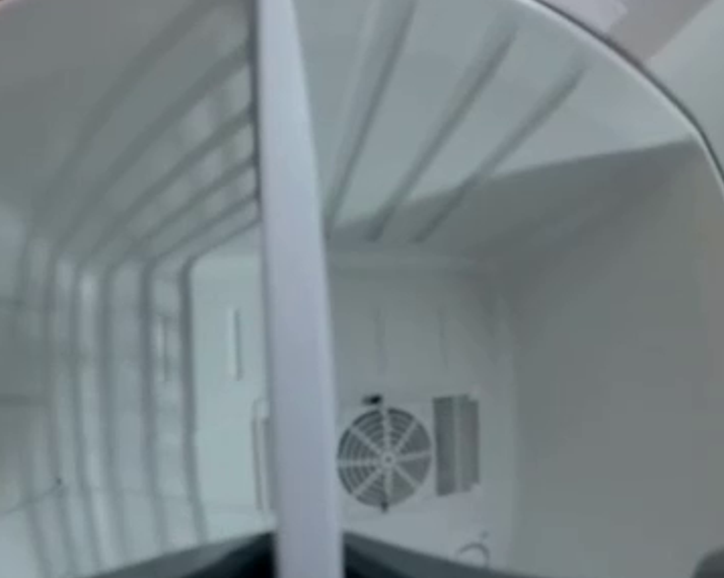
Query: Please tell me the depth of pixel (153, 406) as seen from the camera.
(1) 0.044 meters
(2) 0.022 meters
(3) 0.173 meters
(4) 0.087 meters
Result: 3
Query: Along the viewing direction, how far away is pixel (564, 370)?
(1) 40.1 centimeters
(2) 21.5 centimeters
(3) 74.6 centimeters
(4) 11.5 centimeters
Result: 2
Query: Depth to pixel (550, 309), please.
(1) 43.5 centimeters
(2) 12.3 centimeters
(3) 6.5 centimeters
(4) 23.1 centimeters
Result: 4
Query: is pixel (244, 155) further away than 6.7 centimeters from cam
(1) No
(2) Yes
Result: 2
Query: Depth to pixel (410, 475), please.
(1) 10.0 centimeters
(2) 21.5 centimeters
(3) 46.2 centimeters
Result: 2
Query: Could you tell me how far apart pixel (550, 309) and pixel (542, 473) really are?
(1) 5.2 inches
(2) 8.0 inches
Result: 1
